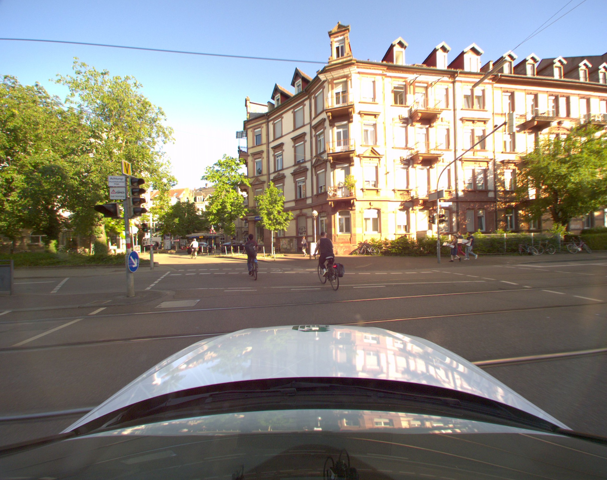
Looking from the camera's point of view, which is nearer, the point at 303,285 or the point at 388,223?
the point at 303,285

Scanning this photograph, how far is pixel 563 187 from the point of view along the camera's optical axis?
16.4 meters

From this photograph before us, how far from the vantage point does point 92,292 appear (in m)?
6.86

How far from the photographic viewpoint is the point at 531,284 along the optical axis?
7.18 m

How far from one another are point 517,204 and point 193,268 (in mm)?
27997

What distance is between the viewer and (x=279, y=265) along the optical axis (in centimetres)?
1491

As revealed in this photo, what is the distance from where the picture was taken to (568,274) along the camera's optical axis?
8.92 metres

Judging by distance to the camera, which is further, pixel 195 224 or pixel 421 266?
pixel 195 224

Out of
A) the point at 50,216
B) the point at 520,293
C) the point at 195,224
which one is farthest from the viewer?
the point at 195,224

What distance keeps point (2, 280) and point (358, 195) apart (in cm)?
1858

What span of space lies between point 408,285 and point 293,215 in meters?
13.8

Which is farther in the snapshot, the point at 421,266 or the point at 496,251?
the point at 496,251

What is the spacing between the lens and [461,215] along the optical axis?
2024 centimetres

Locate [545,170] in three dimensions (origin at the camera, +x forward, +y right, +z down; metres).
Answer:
(16.60, 17.38, -4.89)

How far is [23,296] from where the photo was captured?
638 cm

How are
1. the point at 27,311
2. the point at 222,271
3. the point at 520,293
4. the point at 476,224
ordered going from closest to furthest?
1. the point at 27,311
2. the point at 520,293
3. the point at 222,271
4. the point at 476,224

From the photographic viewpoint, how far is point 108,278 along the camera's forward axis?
10.4 meters

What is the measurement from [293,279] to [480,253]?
14419 millimetres

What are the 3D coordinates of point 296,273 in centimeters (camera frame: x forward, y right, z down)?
(1079, -55, 162)

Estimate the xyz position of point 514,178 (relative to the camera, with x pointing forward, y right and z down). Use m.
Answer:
(21.48, 19.55, -5.63)

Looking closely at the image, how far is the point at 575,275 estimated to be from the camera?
8.54 m

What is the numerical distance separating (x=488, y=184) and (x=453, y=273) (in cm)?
1592

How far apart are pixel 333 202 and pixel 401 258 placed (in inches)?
264
